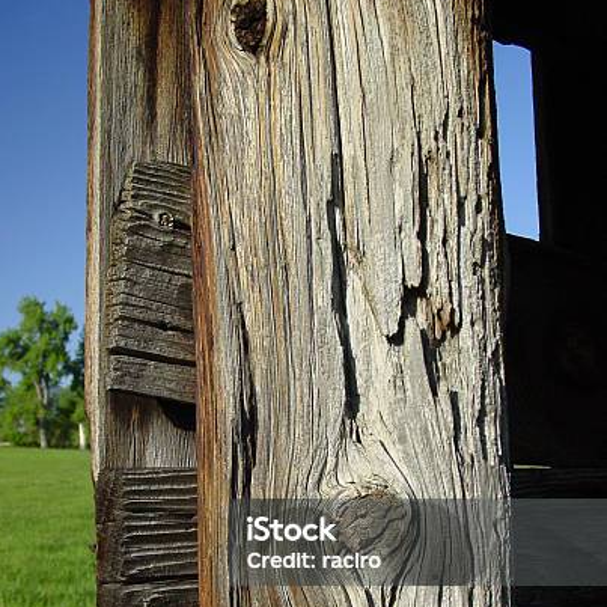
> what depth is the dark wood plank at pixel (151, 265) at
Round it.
0.81 m
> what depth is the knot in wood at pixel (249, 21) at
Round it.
0.73 m
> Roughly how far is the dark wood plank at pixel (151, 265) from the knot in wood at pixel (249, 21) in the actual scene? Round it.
0.16 m
